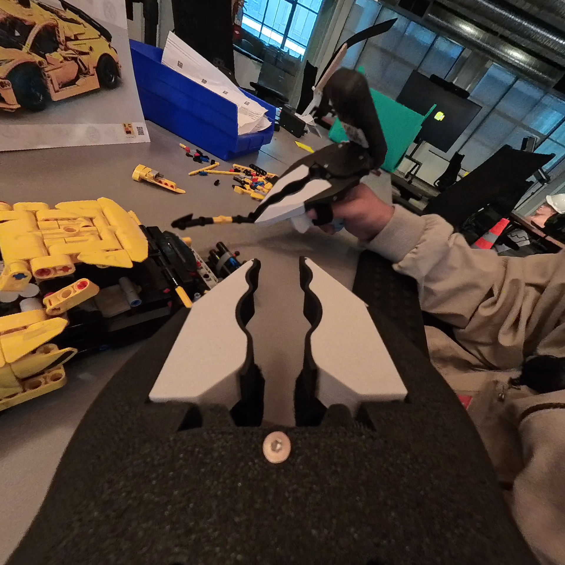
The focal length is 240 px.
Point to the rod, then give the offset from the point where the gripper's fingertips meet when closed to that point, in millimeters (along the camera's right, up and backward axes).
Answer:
(214, 219), offset (-78, 57, -116)

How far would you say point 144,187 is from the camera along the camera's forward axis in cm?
31.2

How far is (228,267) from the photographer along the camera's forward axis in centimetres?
24.0

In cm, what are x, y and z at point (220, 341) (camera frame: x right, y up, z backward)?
(-2.1, -2.0, -7.9)

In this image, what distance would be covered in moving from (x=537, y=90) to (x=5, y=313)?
7.903 m

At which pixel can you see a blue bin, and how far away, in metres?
(189, 104), 0.437 metres

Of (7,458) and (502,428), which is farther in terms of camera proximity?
(502,428)

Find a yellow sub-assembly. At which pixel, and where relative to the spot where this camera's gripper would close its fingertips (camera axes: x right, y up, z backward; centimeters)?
(156, 179), offset (-17.2, 12.6, -17.0)

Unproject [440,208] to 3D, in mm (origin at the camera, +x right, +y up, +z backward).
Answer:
(792, 371, -1192)

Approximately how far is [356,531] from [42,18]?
0.472 m

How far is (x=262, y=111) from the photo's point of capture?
555 millimetres

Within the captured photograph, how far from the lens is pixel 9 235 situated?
0.386 ft

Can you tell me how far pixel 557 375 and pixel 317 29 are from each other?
7.178 meters

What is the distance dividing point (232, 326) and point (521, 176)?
1269 mm

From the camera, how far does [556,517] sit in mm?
151

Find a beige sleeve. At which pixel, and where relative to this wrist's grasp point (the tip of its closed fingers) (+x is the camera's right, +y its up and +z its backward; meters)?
(473, 290), offset (0.282, -0.026, -0.196)

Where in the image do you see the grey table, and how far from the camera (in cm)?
(76, 171), 28.4 cm

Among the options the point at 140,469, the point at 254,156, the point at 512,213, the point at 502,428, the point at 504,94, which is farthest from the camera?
the point at 504,94

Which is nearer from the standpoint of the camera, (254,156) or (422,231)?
(422,231)

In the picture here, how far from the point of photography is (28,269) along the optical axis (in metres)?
0.112

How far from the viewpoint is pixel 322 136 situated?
127.6 centimetres

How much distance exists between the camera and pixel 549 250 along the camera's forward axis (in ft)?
8.355
